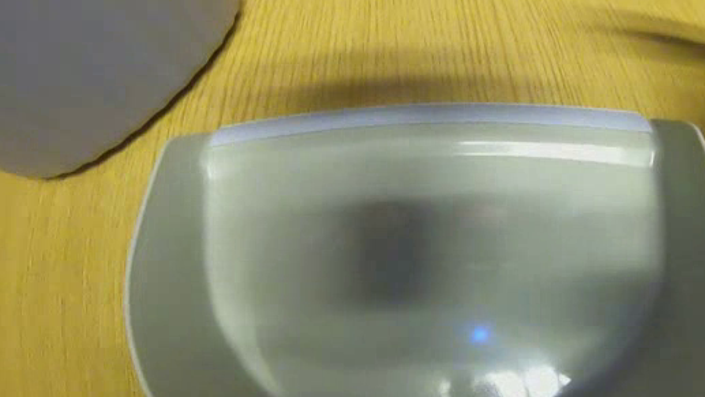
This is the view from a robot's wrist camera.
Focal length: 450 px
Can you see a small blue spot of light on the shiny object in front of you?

Yes, near the bottom

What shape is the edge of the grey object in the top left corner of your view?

Curved and rounded

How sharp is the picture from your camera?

Rather blurry and soft

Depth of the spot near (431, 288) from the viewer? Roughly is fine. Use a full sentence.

The estimated depth of the spot near (431, 288) from the camera is 14 centimetres.

